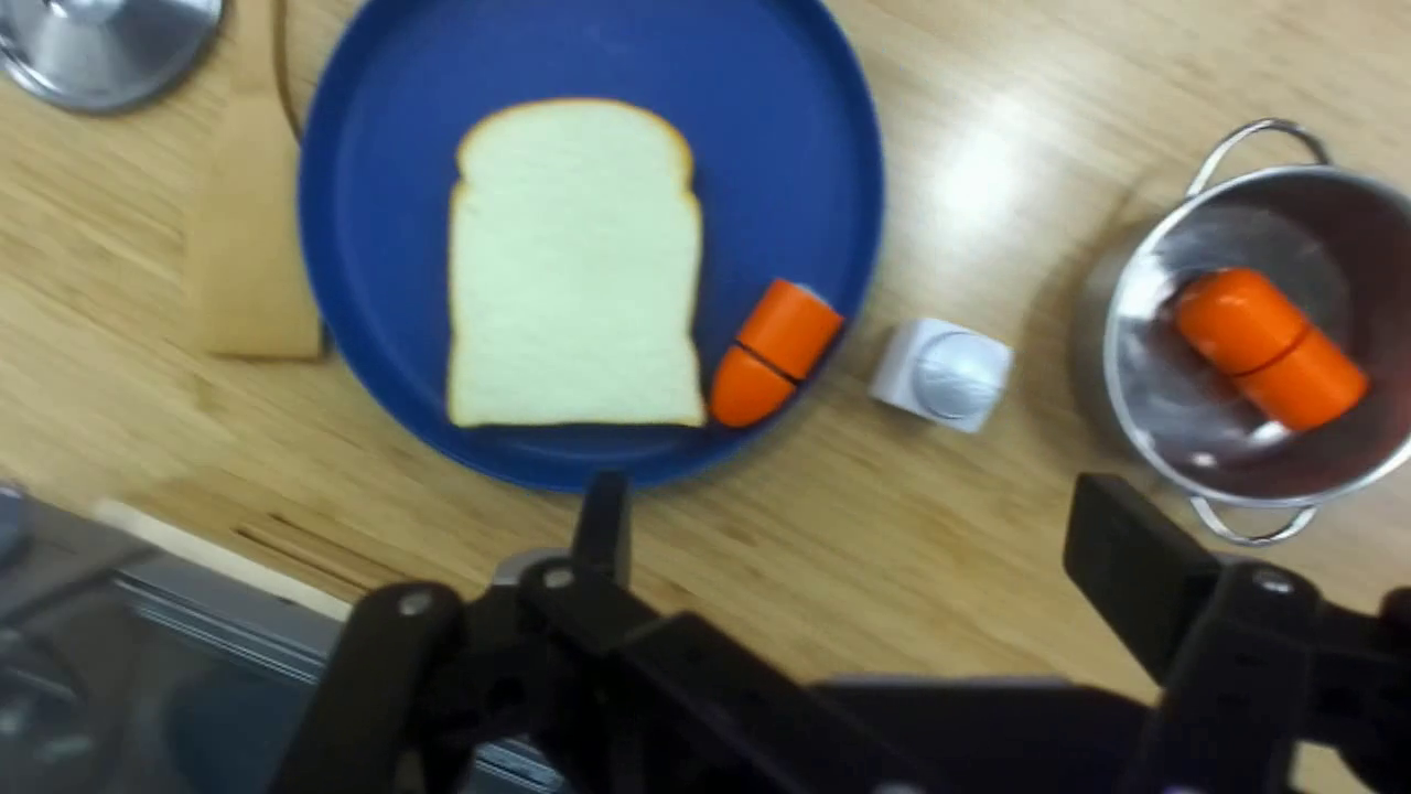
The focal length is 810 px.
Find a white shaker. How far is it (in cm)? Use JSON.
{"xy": [948, 375], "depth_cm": 28.9}
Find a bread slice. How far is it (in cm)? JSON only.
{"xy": [575, 265], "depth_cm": 33.4}
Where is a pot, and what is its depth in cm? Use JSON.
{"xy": [1349, 238], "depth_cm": 30.6}
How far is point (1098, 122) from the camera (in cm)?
33.4
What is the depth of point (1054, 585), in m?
0.359
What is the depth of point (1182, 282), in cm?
33.7
